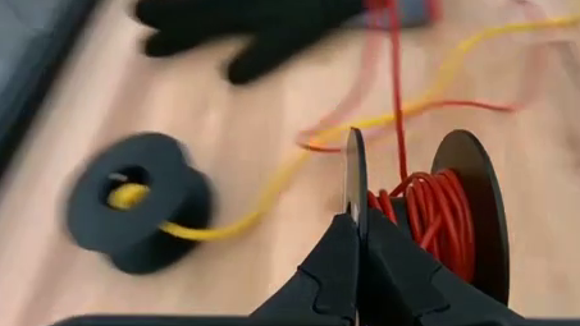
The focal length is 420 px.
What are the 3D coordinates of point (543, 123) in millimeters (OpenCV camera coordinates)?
(137, -21, 213)

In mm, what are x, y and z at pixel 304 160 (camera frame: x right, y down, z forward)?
(8, -1, 236)

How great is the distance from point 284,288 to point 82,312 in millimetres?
190

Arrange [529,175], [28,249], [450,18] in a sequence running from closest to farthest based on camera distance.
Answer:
[529,175]
[28,249]
[450,18]

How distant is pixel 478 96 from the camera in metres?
0.233

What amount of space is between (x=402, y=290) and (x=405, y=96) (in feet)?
0.648

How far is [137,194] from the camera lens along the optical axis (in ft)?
0.687

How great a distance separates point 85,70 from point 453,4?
0.282 metres

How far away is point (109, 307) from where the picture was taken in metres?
0.214

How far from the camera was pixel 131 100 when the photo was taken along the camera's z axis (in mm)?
302

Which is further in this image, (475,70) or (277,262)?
(475,70)

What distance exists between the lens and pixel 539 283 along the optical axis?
0.559ft

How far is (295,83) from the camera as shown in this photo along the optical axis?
0.897 feet

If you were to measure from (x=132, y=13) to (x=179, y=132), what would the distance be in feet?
0.350

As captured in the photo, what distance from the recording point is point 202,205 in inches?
9.10

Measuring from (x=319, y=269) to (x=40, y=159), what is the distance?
0.276 m

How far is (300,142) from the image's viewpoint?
244 millimetres

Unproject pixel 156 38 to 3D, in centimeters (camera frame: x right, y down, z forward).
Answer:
(-9.5, -9.0, 30.6)

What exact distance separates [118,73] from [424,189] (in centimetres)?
26.9

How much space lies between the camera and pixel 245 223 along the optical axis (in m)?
0.215

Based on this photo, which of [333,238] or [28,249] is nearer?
[333,238]

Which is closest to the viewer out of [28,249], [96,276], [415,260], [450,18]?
[415,260]

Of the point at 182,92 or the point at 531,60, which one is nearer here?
the point at 531,60
